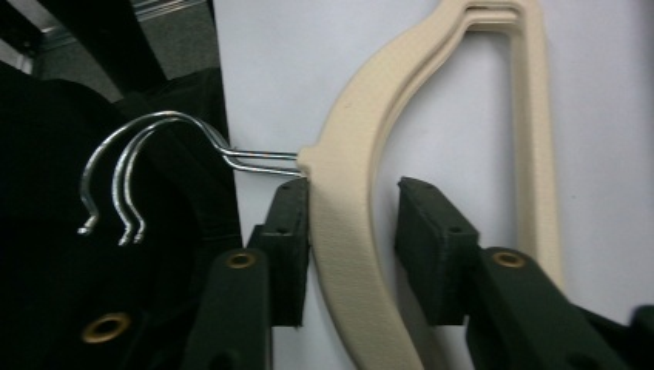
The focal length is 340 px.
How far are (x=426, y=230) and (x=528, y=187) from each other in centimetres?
5.4

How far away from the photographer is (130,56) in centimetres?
37.3

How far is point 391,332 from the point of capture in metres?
0.093

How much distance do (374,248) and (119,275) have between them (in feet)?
0.487

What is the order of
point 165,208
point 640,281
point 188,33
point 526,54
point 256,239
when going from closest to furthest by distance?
point 256,239
point 640,281
point 526,54
point 165,208
point 188,33

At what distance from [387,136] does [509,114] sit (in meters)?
0.045

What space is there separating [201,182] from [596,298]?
22.1 cm

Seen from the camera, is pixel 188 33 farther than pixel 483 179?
Yes

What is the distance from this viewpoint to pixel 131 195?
0.612ft

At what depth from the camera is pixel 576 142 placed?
11.6 centimetres

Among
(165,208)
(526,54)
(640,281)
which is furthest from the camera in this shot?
(165,208)

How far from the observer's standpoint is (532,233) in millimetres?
102

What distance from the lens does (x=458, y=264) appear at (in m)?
0.070

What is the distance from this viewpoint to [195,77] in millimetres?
323

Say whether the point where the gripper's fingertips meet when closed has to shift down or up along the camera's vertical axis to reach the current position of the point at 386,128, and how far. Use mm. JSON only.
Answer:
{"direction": "up", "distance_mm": 26}

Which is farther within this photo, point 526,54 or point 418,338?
point 526,54

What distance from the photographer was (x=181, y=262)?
208 mm

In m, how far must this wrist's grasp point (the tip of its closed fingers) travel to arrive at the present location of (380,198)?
0.011

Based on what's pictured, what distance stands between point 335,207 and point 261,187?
0.134 ft

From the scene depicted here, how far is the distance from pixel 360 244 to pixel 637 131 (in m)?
0.104

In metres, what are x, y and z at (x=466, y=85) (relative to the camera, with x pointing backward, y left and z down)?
(-0.130, -0.055, -0.039)

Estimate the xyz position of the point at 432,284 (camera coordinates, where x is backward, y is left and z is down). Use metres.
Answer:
(-0.074, -0.023, 0.022)

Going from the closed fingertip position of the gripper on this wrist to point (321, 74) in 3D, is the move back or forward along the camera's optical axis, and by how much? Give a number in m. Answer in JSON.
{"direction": "forward", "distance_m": 0.030}

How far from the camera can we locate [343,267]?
0.330 ft

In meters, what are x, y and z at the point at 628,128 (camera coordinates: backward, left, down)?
(-0.115, -0.105, -0.019)

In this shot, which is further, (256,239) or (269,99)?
(269,99)

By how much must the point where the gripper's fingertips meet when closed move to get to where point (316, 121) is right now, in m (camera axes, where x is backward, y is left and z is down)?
(-0.021, 0.013, -0.032)
